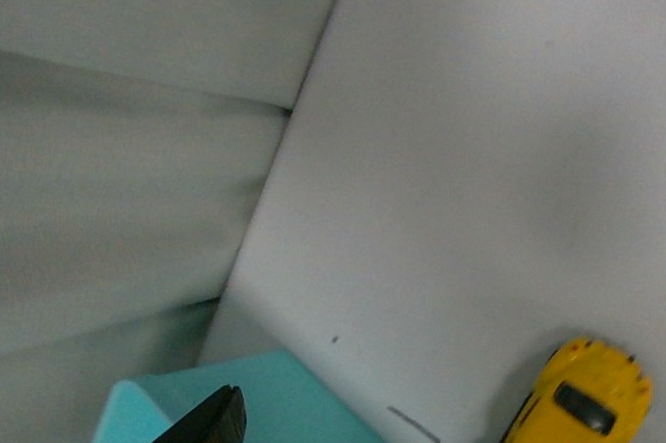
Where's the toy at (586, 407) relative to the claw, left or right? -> It's right for the toy at (586, 407).
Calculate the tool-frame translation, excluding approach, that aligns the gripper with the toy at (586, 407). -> It's 6.3 cm right and 9.2 cm down in the gripper's frame.
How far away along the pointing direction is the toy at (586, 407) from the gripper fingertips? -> 9.1 cm or so.
